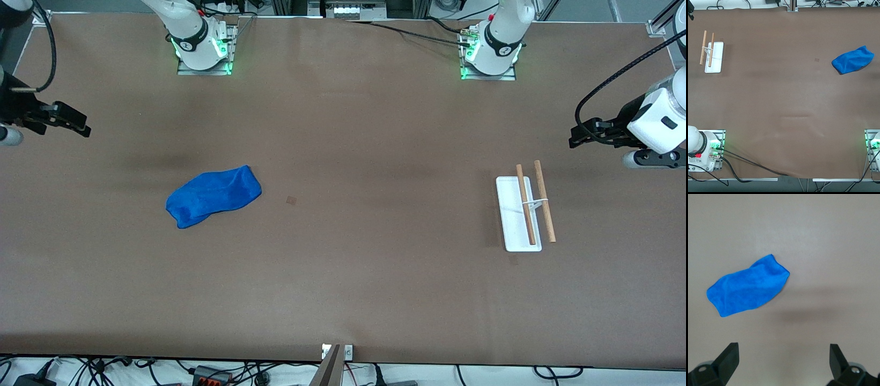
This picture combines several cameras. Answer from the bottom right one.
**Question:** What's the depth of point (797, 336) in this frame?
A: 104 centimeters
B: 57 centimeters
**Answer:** B

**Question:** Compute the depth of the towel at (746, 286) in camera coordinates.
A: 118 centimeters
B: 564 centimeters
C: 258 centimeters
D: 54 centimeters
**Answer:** D

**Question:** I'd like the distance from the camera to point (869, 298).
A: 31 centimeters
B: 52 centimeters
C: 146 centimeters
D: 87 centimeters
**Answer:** B

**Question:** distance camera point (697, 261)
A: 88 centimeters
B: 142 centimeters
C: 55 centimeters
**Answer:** C

